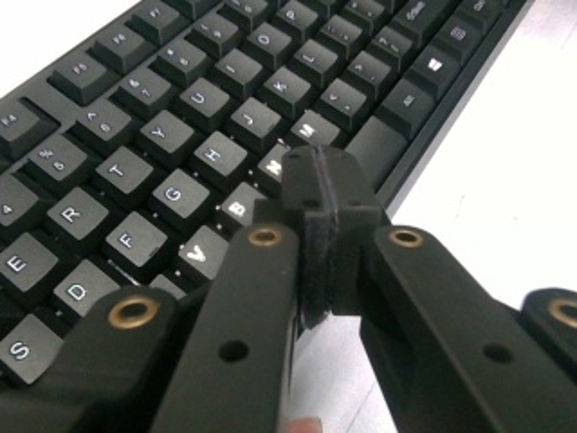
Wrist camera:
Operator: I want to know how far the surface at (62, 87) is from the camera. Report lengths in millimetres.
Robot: 137 mm
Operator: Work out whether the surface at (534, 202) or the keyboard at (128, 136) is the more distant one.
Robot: the surface at (534, 202)
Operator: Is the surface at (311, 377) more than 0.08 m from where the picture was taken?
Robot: yes
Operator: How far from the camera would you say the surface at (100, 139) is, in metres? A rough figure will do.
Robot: 0.13 m
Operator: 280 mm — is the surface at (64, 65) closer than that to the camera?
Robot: yes
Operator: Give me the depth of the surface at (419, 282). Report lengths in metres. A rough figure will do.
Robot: 0.07 m
